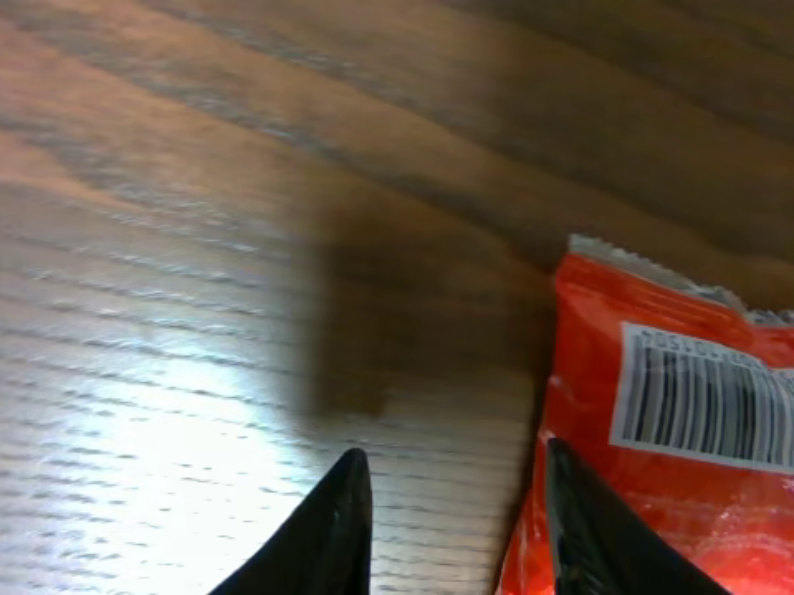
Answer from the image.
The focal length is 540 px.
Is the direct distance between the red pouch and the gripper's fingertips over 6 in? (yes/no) no
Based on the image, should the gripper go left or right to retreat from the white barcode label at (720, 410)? left
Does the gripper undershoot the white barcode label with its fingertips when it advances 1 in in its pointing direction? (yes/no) no
